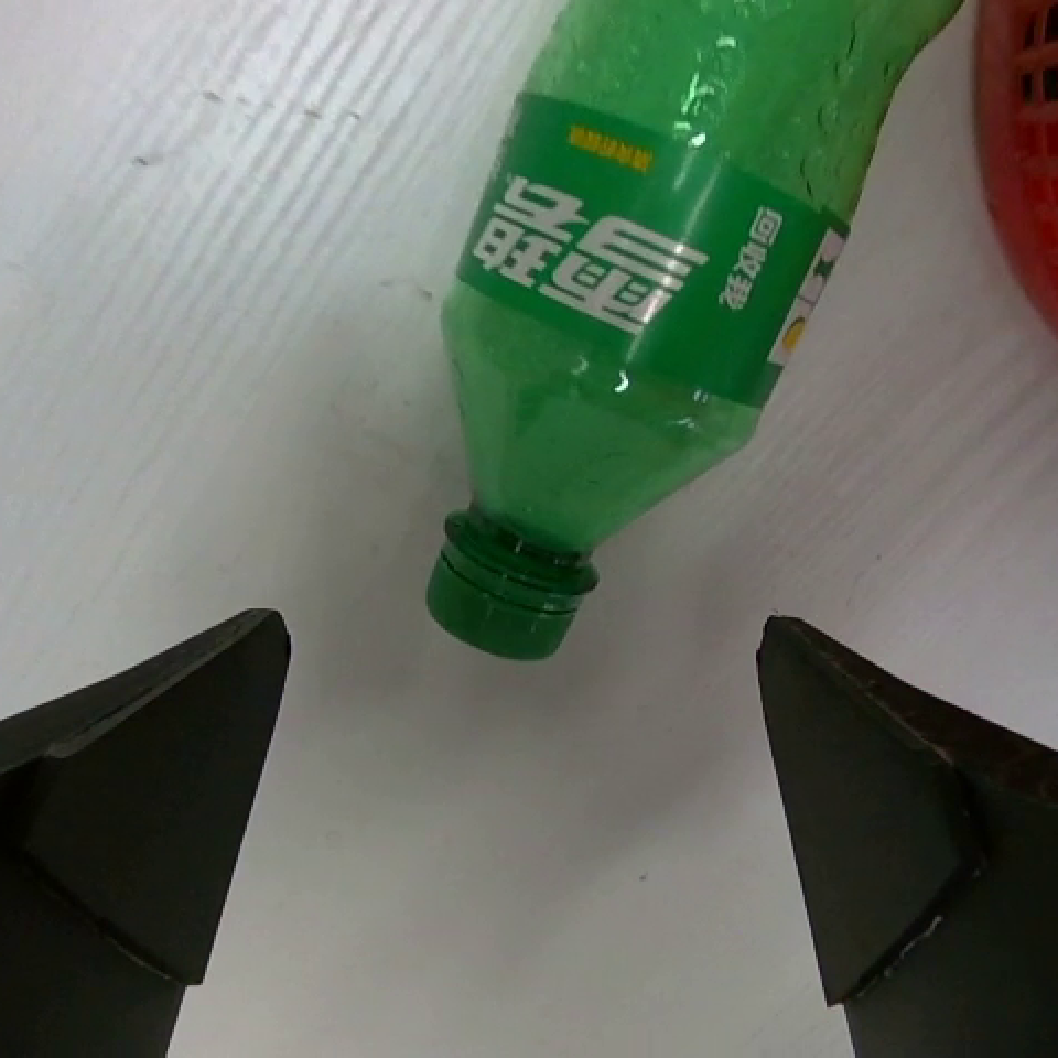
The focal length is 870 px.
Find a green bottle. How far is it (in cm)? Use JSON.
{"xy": [657, 241], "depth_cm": 12.4}
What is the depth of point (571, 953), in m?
0.252
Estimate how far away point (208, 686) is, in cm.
11.9
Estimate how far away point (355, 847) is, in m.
0.231
